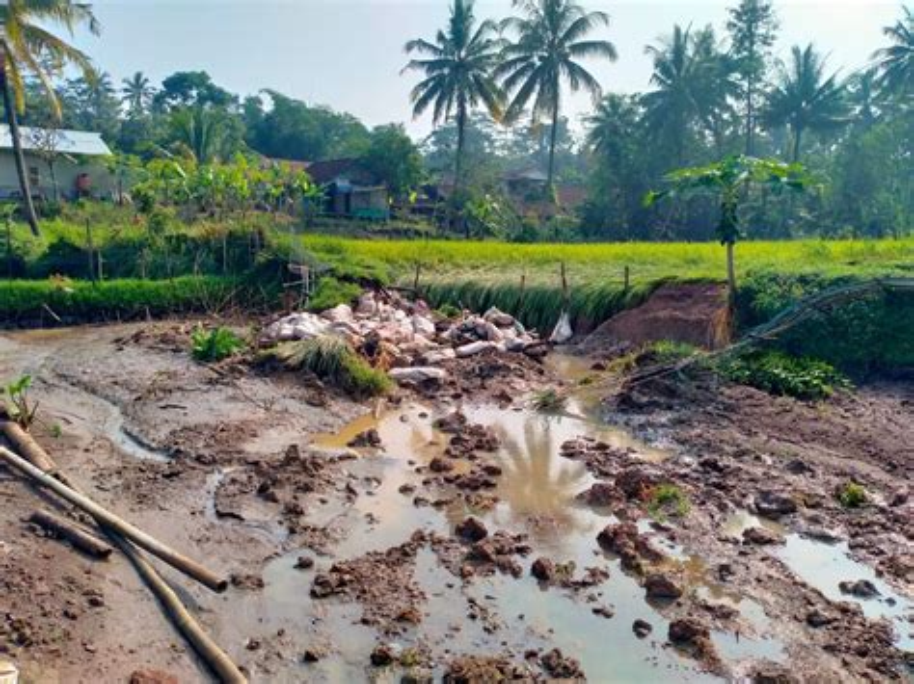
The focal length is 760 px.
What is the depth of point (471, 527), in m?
7.055
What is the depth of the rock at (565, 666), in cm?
509.4
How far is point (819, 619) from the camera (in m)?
5.709
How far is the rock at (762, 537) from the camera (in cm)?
709.4
